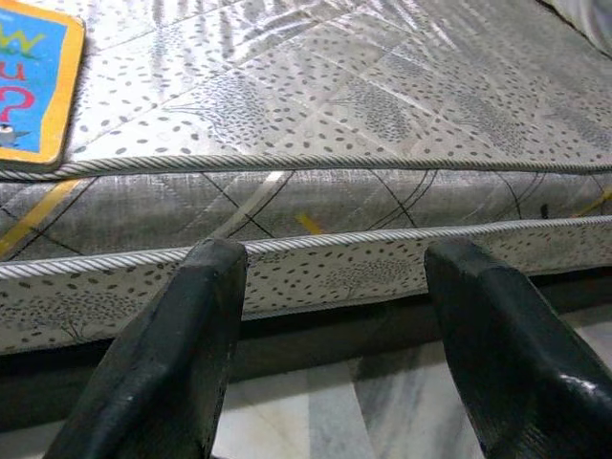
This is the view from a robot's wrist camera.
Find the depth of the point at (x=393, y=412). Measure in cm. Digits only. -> 63.5
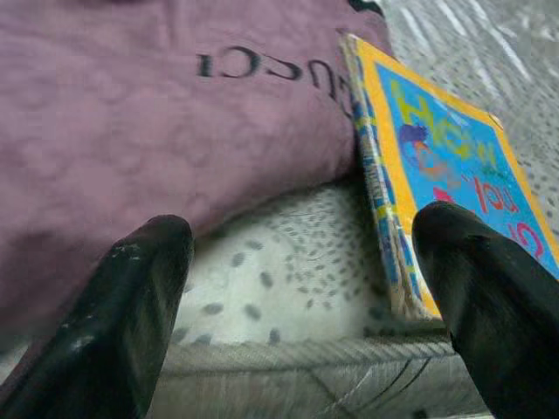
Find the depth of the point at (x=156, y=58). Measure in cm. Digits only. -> 14.1
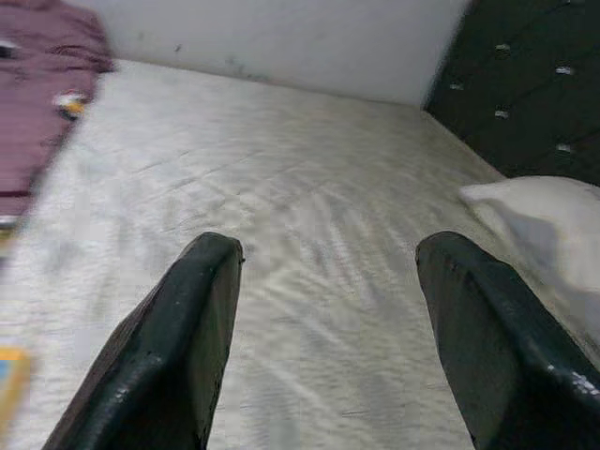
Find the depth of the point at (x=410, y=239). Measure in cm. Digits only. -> 81.5
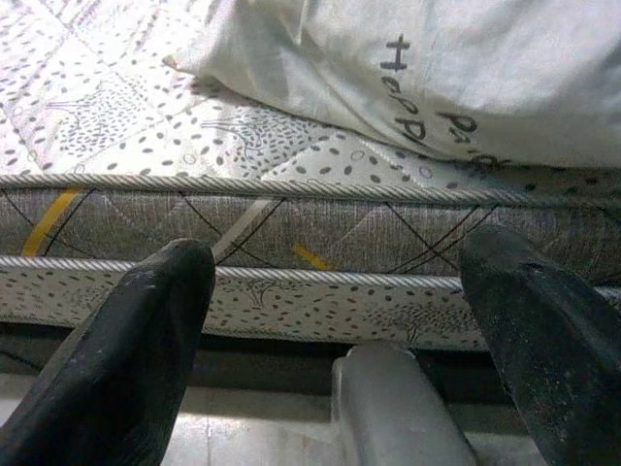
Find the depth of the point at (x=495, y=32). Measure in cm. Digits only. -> 17.6
